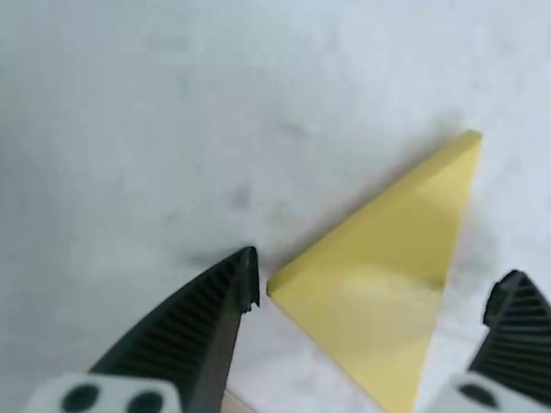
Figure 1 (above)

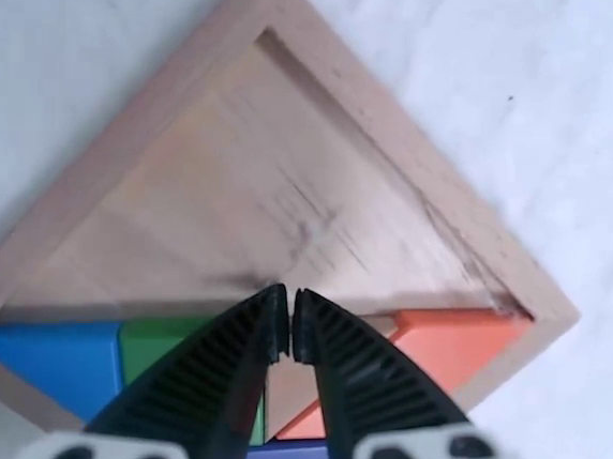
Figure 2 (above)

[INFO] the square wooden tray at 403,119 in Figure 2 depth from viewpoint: 11 centimetres
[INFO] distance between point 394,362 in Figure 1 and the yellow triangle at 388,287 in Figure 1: 3 centimetres
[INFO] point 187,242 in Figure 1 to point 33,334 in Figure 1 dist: 7 centimetres
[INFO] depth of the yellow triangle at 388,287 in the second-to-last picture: 13 centimetres
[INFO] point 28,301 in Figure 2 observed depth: 11 centimetres
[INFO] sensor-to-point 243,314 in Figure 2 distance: 11 centimetres
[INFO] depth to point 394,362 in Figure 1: 15 centimetres
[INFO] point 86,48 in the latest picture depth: 10 centimetres
